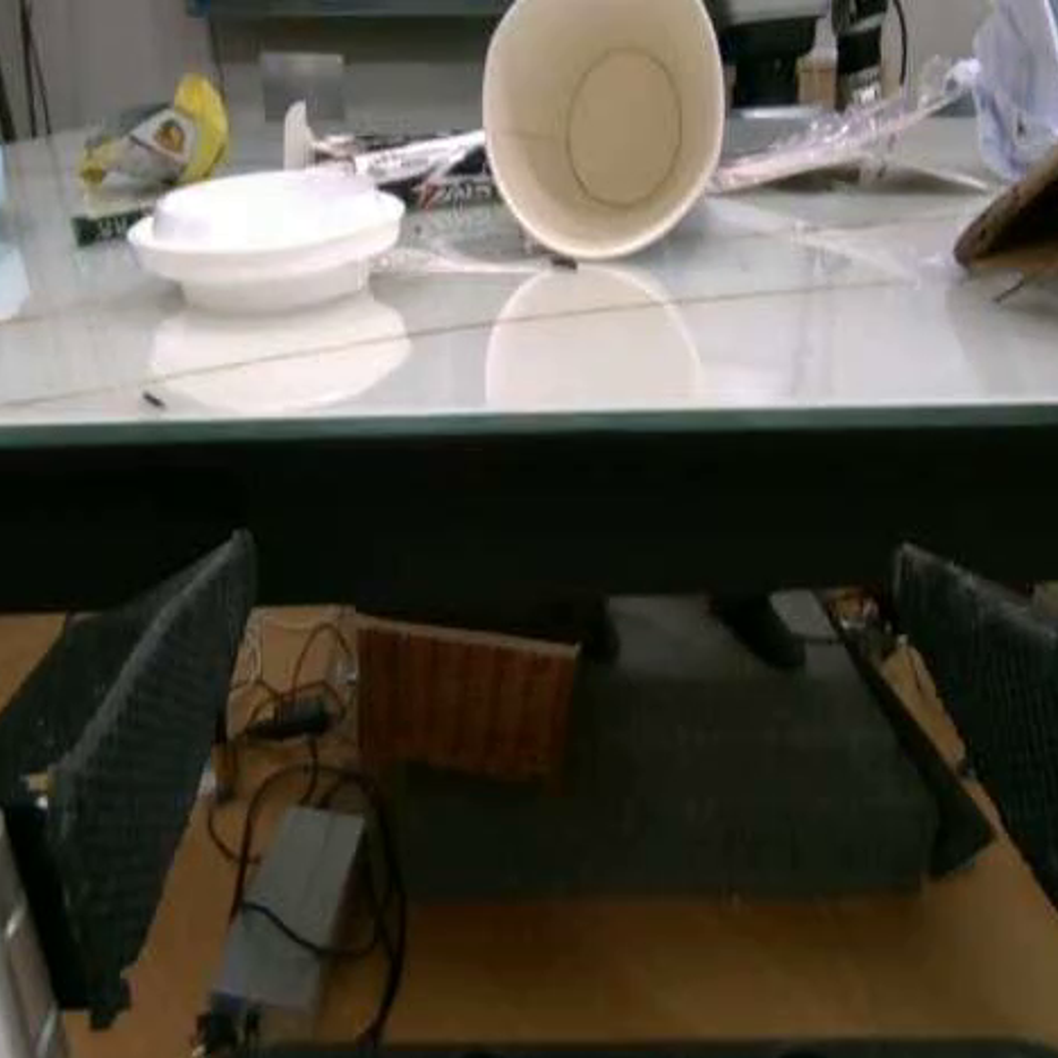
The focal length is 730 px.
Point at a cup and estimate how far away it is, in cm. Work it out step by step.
Location: (603, 123)
Endpoints: (483, 130), (723, 130)
Span in pixels = 723 − 483 = 240 px
Physical span ≈ 9.2 cm
Distance from the camera = focal length × physical span / span in pixels = 730 × 9.2 / 240 = 28.0 cm
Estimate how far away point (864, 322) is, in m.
0.227
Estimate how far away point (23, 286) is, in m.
0.268
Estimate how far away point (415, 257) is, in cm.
29.6
